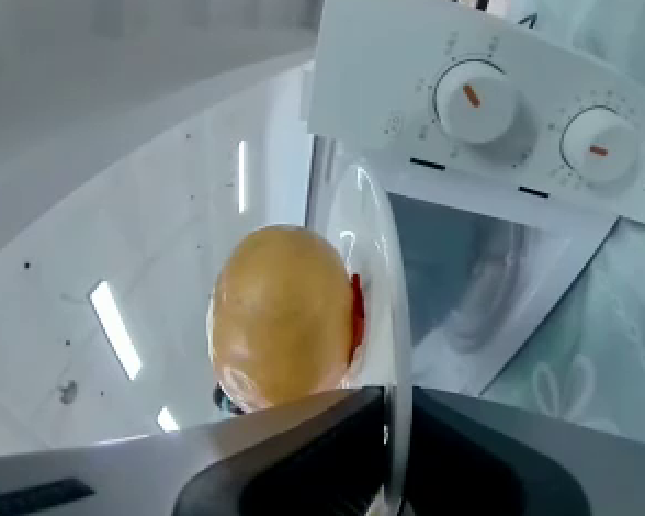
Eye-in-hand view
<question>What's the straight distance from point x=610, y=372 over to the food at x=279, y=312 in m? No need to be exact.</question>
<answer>0.25</answer>
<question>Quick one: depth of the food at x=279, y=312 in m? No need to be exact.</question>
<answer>0.13</answer>
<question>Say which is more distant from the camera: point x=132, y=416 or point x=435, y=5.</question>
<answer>point x=132, y=416</answer>
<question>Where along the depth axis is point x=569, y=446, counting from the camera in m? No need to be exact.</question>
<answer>0.06</answer>
